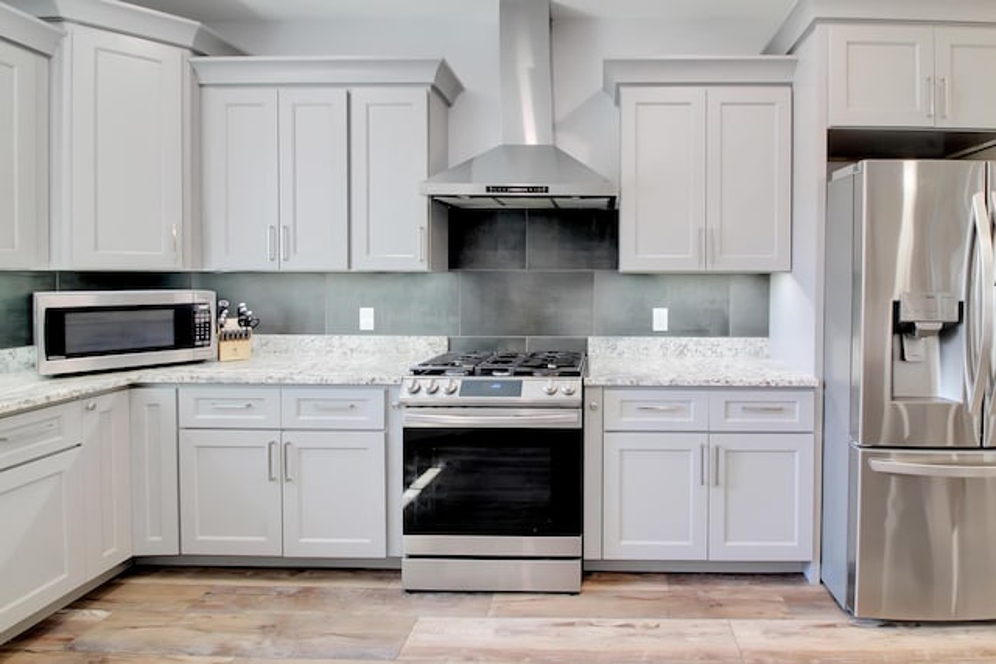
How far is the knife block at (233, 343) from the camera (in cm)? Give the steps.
Edges: (231, 318), (231, 362)
True size ≈ 21.0 cm
Size in pixels = 362 - 318 = 44 px
Focal length ≈ 670 px
Distance = focal length × true size / size in pixels = 670 × 21.0 / 44 = 319.8 cm
